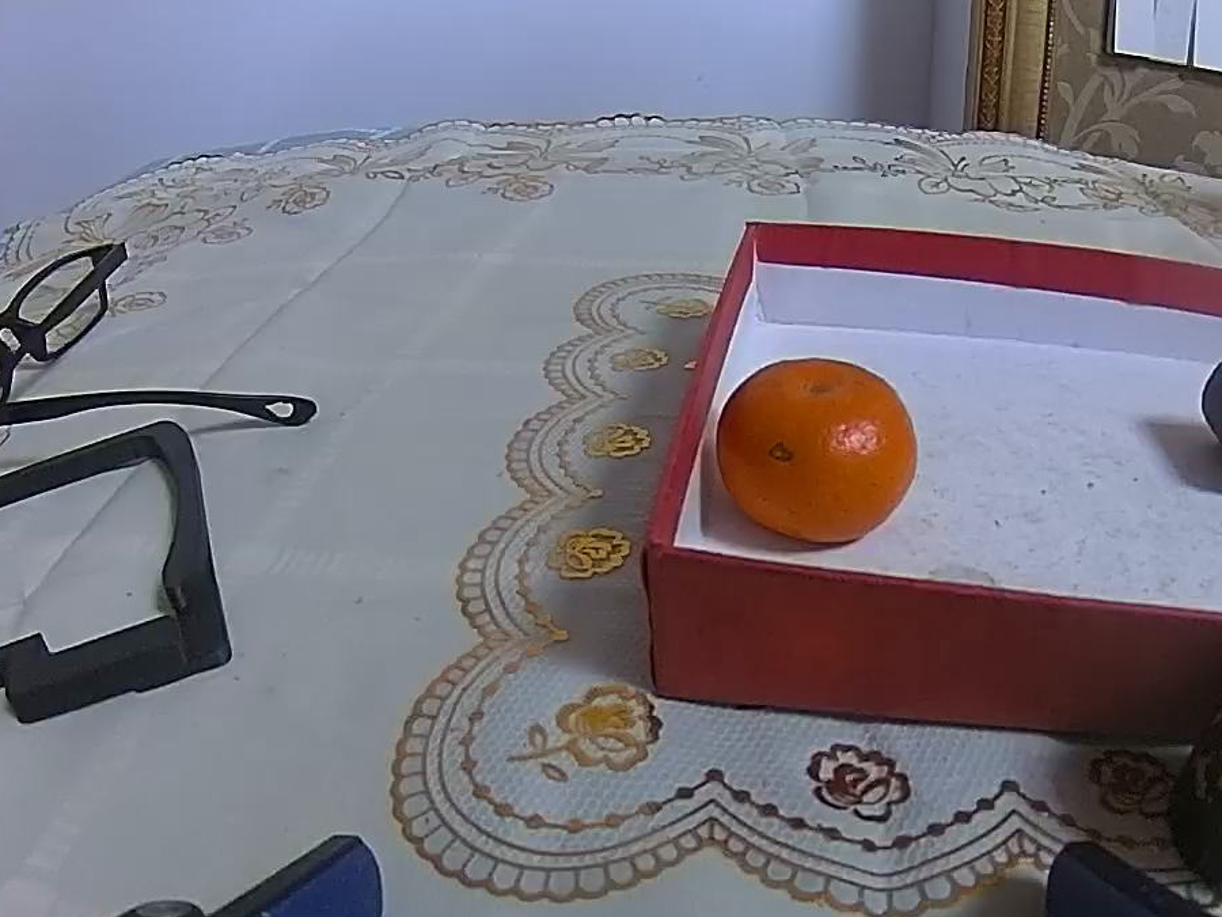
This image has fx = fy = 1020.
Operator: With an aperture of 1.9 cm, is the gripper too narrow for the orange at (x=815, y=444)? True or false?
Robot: True.
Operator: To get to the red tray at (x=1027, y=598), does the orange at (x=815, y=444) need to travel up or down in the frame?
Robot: Down.
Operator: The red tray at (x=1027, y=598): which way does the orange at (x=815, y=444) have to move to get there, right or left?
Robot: Right.
